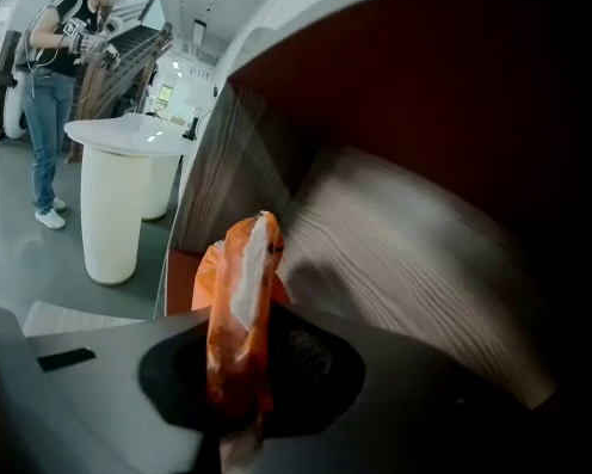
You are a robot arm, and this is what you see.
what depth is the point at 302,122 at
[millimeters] 179 millimeters
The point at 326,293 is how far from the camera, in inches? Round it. 7 inches
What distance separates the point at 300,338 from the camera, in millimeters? 86 millimeters
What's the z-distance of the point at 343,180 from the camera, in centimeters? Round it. 19 centimeters
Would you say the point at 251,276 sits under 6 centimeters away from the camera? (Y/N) N
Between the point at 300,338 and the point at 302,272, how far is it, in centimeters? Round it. 13 centimeters
